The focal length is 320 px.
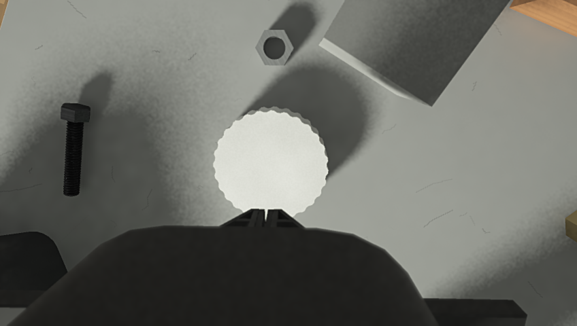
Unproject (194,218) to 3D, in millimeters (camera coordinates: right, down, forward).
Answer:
(-56, 33, 192)

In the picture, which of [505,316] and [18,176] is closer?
[505,316]

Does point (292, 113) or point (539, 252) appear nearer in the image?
point (292, 113)

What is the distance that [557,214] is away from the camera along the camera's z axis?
0.590ft

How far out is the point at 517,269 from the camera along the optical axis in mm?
191

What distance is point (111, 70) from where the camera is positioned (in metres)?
0.169

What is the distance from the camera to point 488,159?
17.2cm

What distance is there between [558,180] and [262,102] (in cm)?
16.6

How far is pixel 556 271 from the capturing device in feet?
0.624

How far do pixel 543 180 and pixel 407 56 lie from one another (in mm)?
123

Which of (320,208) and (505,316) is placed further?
(320,208)

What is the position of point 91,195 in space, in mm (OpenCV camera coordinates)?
(-117, 19, 191)

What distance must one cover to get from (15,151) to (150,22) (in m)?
0.112

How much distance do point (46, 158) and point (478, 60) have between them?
0.240 m

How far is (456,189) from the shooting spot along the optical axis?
0.178 meters

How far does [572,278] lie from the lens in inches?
7.52

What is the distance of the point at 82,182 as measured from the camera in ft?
0.619

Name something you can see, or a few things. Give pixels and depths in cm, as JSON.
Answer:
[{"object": "bolt", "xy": [73, 145], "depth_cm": 17.3}, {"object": "cap", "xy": [271, 161], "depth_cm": 16.3}, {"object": "cube", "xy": [410, 41], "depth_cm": 11.3}, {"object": "nut", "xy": [264, 42], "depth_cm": 15.3}]
